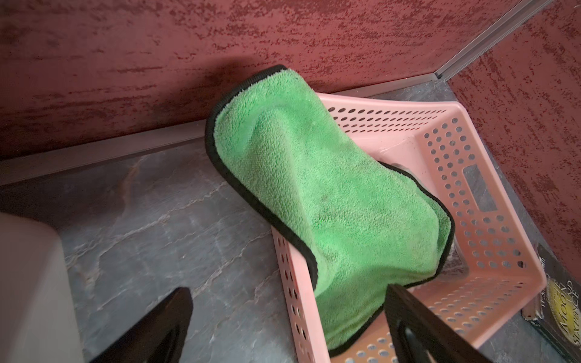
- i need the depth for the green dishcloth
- about 23.1 cm
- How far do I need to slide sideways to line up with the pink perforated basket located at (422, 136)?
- right 24.7 cm
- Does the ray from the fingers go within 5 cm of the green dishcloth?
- no
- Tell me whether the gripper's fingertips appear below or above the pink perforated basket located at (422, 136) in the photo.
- below
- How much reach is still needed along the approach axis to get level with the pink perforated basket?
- about 30.5 cm
